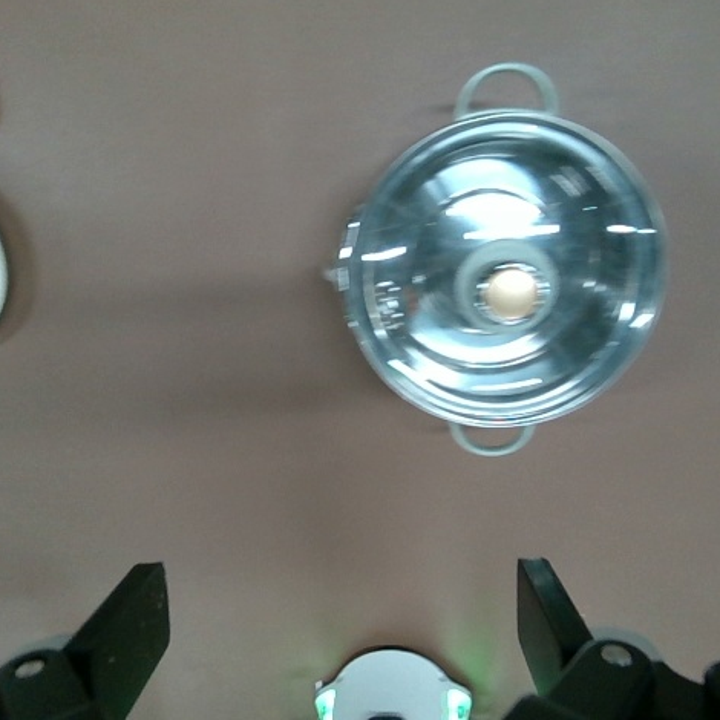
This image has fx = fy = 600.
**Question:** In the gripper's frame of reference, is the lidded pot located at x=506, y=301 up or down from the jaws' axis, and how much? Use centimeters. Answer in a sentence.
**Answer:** The gripper's vertical error to the lidded pot located at x=506, y=301, expressed in its own frame, is 6.8 centimetres up.

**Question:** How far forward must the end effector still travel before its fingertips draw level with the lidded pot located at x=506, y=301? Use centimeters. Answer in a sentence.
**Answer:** The approach-axis offset between the TCP and the lidded pot is 24.2 centimetres.

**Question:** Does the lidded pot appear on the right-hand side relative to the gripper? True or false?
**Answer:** true

